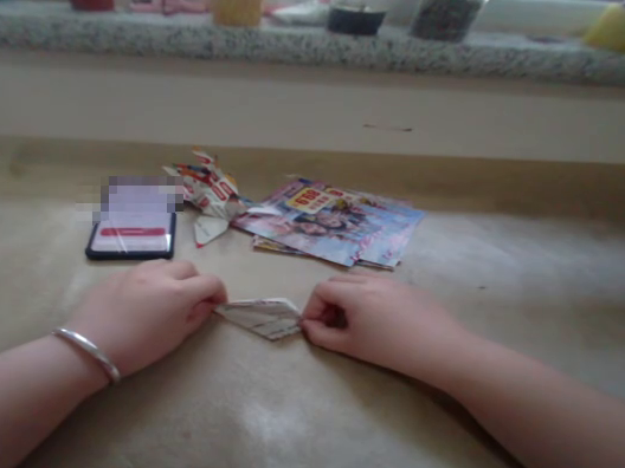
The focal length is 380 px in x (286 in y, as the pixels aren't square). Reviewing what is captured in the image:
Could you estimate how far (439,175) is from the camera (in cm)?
57.7

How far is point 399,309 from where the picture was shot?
243mm

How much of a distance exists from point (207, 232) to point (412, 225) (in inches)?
8.85

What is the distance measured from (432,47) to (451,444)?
1.687ft

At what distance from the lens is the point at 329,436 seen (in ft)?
0.699

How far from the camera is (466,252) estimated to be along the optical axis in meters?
0.425

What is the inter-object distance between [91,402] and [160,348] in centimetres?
6.8

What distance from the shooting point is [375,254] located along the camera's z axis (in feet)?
1.285

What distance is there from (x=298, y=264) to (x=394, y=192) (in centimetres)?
21.8

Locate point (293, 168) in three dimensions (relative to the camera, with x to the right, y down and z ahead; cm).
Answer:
(-2.9, -11.1, 54.7)

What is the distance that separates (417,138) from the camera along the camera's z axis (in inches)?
23.81

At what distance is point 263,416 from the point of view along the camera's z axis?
21.5 centimetres

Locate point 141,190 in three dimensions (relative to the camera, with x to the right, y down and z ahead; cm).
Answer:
(-18.5, -6.1, 40.8)

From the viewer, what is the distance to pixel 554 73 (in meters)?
0.533

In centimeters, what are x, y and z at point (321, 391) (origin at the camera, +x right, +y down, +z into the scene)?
(0.7, 14.5, 24.2)

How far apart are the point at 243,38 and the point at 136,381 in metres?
0.462

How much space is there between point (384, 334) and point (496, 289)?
0.184m

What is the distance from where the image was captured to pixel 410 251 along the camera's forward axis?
40.9cm
